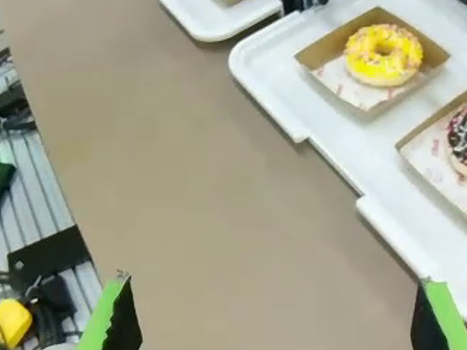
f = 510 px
In camera coordinates, the yellow donut has a depth of 24 inches.
The yellow donut measures 4 inches across.
